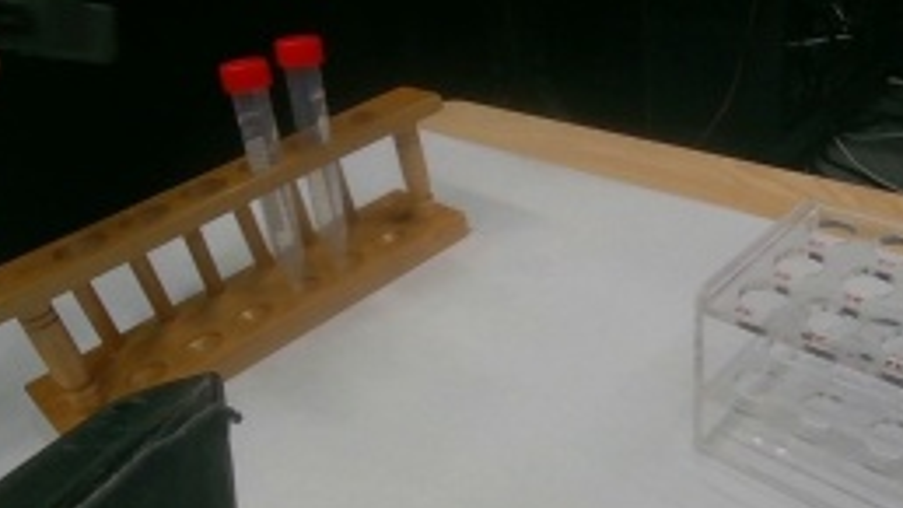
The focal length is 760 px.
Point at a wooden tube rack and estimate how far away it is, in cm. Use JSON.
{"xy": [211, 334], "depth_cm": 38.6}
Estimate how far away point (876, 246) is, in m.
0.265
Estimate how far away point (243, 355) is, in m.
0.379
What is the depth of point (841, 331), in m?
0.234
